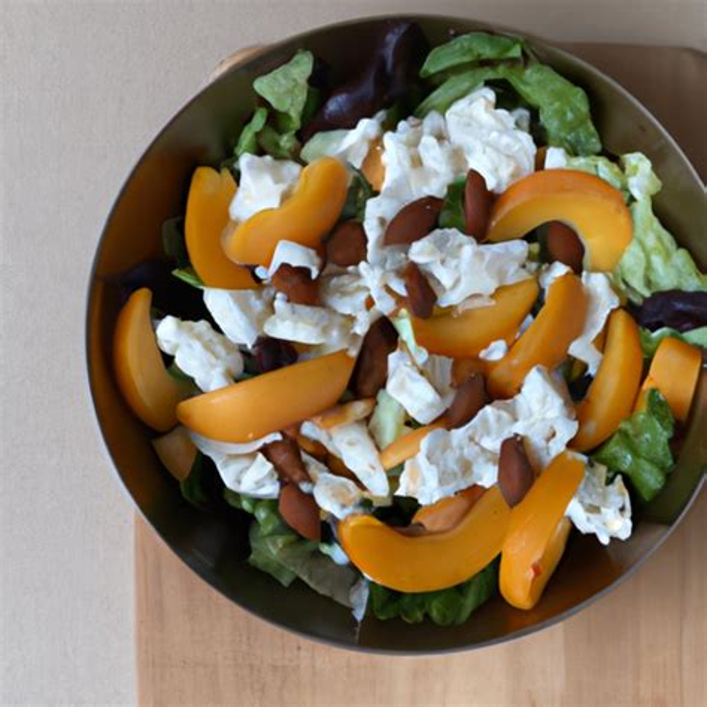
### Check whether the width of the curved apricot wedge at pixel x=269, y=400 is under 4 centimetres. Reply YES or NO.
YES.

### how big is the white cheese crumble at pixel x=486, y=439 lengthwise
(Unit: cm) No need to be exact. Write numbers in words.
Six centimetres.

### How much length does the curved apricot wedge at pixel x=269, y=400 have? (Unit: cm) No need to be exact. Write numbers in words.
Five centimetres.

### distance from camera to the white cheese crumble at pixel x=486, y=439? (Unit: cm) No need to be exact. Write numbers in words.
Forty-three centimetres.

